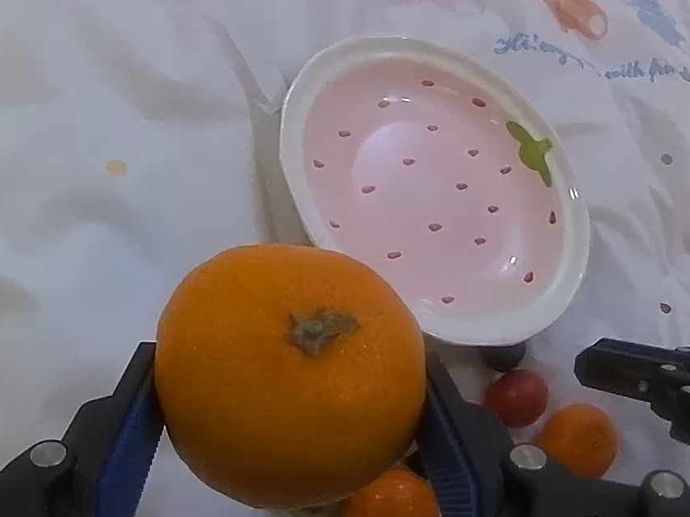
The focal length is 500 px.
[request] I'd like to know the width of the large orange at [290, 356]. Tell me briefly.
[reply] About 5.3 centimetres, judging by the image.
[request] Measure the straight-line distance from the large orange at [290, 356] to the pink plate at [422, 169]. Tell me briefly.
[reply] About 22.9 centimetres.
